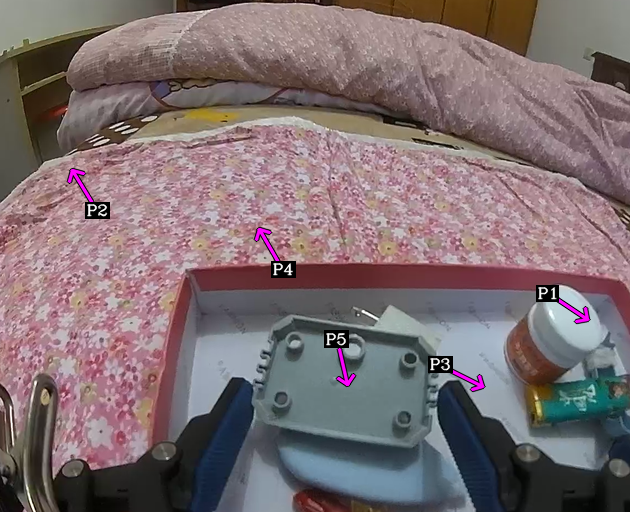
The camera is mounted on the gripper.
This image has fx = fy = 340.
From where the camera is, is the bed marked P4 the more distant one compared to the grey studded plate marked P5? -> yes
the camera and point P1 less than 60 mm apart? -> no
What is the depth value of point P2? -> 302 mm
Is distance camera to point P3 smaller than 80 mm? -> no
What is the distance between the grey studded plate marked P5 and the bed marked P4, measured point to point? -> 143 mm
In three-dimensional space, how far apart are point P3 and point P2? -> 428 mm
